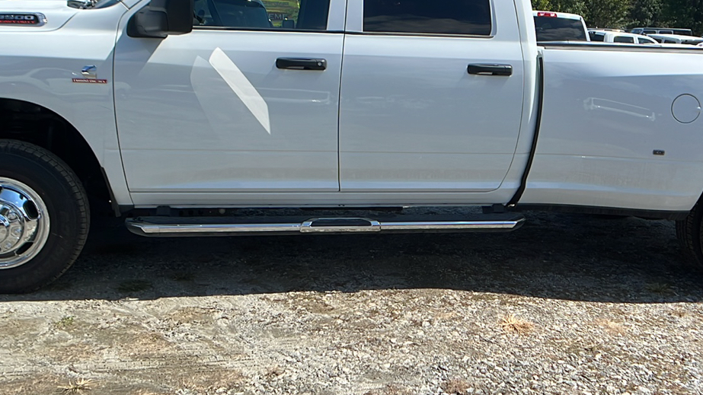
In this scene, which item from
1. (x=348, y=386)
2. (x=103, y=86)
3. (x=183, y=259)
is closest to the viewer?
(x=348, y=386)

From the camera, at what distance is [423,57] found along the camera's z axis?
12.8 feet

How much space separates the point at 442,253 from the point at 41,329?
256 cm

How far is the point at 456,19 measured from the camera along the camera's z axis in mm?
4062

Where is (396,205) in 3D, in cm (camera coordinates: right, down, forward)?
(27, 5, 423)

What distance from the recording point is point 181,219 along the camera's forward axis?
12.9 ft

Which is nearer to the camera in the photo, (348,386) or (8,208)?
(348,386)

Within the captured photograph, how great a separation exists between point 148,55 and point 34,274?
4.41ft

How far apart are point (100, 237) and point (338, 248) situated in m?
1.68

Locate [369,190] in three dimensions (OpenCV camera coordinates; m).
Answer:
(0.11, -0.04, 4.15)

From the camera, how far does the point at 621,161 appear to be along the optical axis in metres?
4.12

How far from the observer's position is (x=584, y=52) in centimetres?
408

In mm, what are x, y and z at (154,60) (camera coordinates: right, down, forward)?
(-1027, -722, 3760)

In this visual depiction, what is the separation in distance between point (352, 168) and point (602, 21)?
41.5 metres

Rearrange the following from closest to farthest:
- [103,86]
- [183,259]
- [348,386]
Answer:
[348,386] → [103,86] → [183,259]

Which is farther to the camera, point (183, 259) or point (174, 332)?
point (183, 259)

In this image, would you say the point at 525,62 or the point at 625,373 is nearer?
the point at 625,373

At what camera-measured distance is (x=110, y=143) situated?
12.6 feet

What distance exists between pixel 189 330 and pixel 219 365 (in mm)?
435

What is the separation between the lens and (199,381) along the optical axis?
10.3 feet

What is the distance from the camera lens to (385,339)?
3.58 metres

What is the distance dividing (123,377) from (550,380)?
6.08ft

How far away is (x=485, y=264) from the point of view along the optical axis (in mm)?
4759
